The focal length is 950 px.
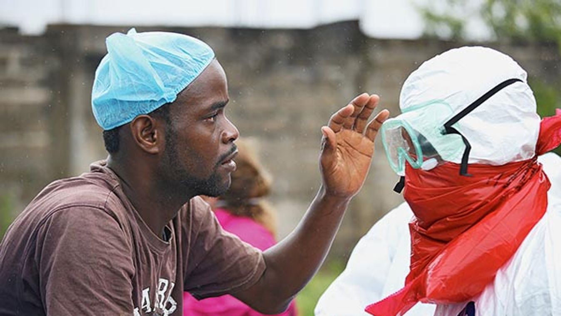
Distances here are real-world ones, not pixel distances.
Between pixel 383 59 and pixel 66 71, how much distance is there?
9.57 feet

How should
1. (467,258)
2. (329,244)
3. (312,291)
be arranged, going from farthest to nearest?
1. (312,291)
2. (329,244)
3. (467,258)

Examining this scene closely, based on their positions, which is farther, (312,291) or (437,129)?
(312,291)

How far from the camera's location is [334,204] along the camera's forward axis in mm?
3297

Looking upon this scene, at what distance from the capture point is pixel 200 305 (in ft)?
14.4

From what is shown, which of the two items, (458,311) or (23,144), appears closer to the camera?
(458,311)

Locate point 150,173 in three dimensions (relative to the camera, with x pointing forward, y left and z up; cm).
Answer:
(290, 39, -5)

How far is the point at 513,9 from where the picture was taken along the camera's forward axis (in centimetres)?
940

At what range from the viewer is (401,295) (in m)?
3.04

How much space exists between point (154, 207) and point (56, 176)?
546 centimetres

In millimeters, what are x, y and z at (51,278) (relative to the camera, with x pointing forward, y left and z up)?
(2492, 601, -316)

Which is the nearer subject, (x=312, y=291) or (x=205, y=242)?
(x=205, y=242)

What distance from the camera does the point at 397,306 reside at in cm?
307

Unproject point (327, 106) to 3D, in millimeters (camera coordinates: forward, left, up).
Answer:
(8805, -439, 472)

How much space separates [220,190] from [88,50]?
5.58 m

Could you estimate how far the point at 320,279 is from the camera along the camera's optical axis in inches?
332

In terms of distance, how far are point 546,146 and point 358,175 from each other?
652 mm

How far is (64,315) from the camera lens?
2.45 meters

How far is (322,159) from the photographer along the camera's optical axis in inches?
126

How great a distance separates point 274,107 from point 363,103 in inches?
218

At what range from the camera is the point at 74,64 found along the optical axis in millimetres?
8234

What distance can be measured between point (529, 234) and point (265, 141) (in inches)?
234

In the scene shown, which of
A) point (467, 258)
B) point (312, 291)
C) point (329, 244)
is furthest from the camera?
point (312, 291)
